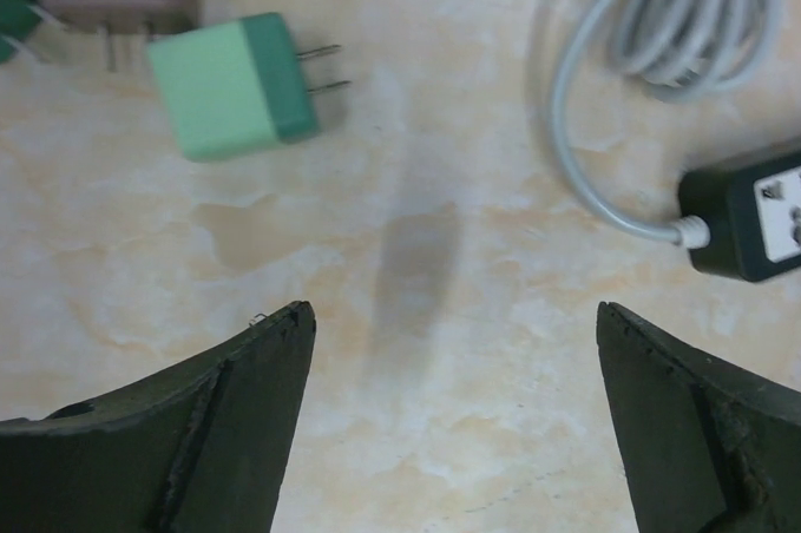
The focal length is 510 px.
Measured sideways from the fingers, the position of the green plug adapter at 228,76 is 7.4 centimeters left.
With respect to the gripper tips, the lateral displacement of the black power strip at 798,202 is 14.0 centimeters right.
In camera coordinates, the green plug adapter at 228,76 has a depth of 16.6 centimeters.
